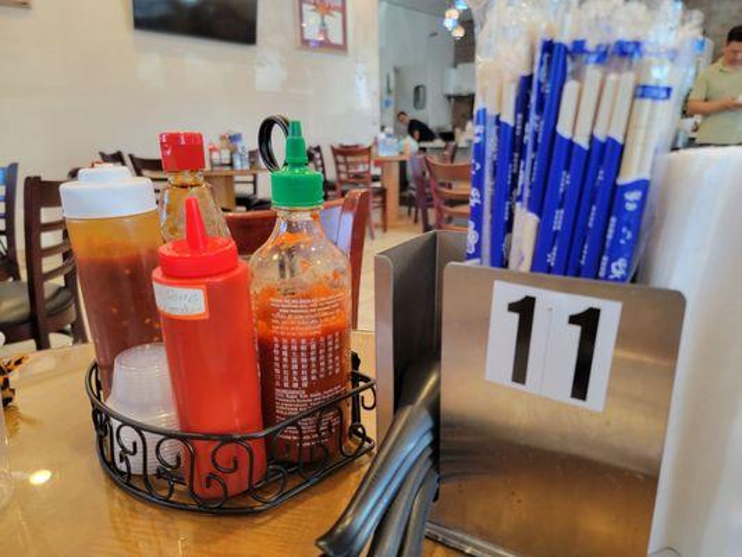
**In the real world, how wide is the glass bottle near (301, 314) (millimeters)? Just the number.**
70

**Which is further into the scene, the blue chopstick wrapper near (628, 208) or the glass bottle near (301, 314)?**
glass bottle

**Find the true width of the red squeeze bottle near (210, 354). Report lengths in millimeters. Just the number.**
56

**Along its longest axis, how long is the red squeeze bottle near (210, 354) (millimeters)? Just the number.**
197

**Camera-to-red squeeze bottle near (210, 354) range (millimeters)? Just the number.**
452

